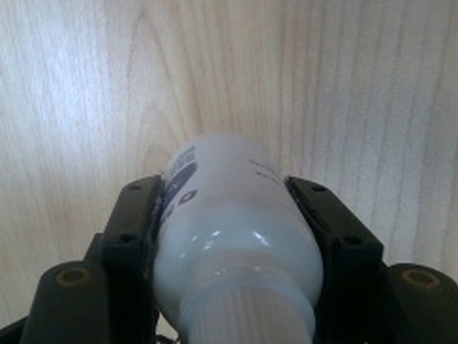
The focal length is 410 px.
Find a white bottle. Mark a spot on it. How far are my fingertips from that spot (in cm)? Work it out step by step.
Where the fingertips would meet: at (213, 217), depth ≈ 11.2 cm
White bottle: at (239, 264), depth ≈ 6.9 cm
Ahead = object depth − fingertip depth = 6.9 − 11.2 = -4.3 cm
Right of the fingertips ≈ 0.1 cm
Down from the fingertips ≈ 0.5 cm
Straight-line distance = √(ahead² + right² + down²) = √((-4.3)² + 0.1² + 0.5²) = 4.3 cm
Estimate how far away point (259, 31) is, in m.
0.137
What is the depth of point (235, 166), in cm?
9.1
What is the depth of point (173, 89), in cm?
14.5
